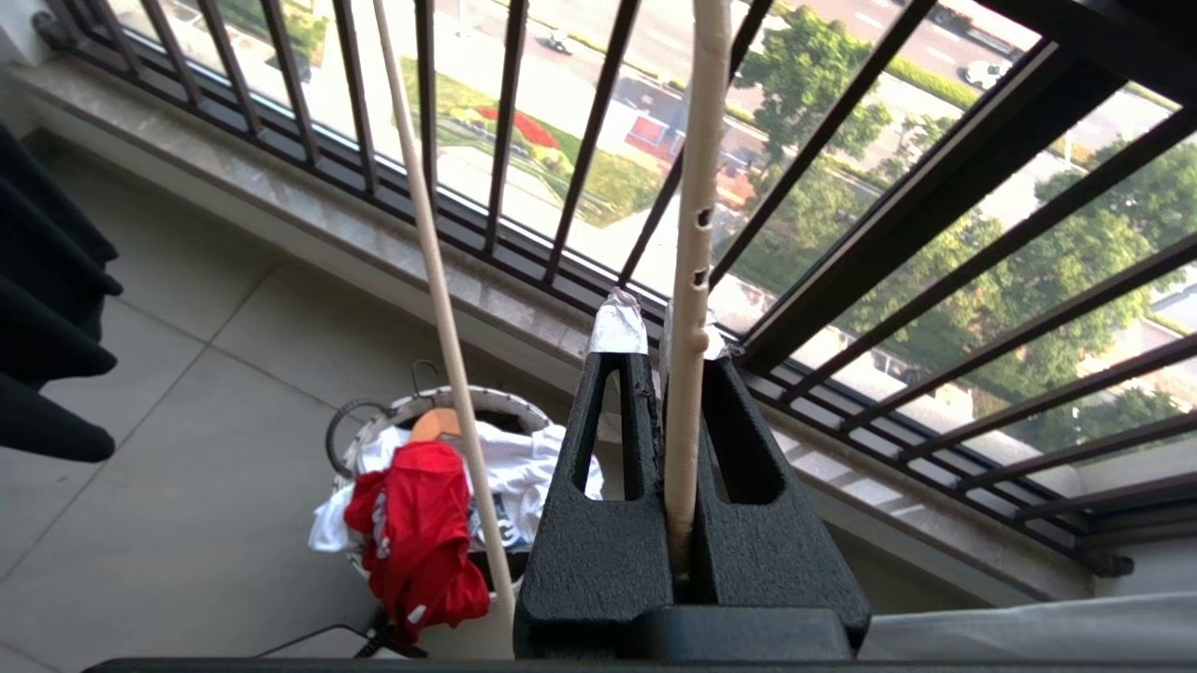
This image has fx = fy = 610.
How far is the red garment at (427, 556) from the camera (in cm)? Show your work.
True size ≈ 25.7 cm
Edges: (392, 462), (454, 626)
Size in pixels = √((454 - 392)² + (626 - 462)²) = 175 px
Distance = focal length · true size / size in pixels = 610 · 25.7 / 175 = 89.6 cm
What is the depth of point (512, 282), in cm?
118.8
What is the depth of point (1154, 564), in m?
1.082
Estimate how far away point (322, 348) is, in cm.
134.0
